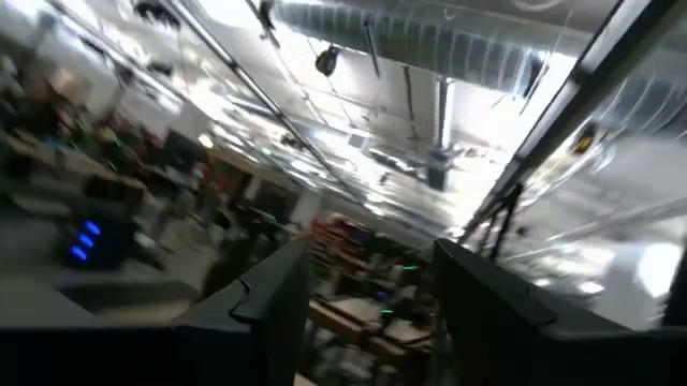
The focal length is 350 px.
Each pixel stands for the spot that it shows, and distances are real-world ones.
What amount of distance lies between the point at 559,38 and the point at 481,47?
469 mm

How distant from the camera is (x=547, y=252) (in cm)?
485.6

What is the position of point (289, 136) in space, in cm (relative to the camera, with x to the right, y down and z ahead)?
(-95.2, -100.2, 588.0)

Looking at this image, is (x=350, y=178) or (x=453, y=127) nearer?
(x=453, y=127)

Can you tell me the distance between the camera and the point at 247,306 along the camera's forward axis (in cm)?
6.5

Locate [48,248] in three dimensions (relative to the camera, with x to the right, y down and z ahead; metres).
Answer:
(-2.724, 0.480, 3.158)

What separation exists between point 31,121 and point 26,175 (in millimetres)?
775

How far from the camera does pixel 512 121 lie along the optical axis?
3.65 m

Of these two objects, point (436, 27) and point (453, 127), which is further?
point (453, 127)

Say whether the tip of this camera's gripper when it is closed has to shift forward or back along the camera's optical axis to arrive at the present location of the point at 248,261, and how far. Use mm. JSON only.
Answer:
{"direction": "forward", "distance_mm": 181}

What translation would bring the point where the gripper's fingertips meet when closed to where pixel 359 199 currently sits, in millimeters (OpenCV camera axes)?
(212, 47, 5700)

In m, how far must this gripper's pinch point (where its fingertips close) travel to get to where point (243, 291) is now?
0.05

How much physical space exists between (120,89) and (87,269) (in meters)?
2.67

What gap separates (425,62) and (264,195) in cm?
368.7

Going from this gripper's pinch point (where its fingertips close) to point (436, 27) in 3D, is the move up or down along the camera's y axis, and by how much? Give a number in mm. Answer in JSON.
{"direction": "up", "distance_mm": 1213}

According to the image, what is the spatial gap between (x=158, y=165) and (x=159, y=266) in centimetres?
156.3

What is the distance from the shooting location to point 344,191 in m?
5.84

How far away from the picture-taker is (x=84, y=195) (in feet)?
12.19

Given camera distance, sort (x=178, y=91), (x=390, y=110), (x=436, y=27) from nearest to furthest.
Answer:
(x=436, y=27) → (x=390, y=110) → (x=178, y=91)

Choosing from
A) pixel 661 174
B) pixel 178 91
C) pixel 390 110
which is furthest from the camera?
pixel 178 91

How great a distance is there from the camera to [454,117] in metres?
4.02

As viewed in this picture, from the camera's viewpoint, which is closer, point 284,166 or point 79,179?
point 79,179

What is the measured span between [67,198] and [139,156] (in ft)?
4.06

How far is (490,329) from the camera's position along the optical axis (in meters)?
0.07

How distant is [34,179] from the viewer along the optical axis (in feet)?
11.26

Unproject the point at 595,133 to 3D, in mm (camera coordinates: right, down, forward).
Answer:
(2256, -566, 3114)

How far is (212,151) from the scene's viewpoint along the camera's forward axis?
210.09 inches
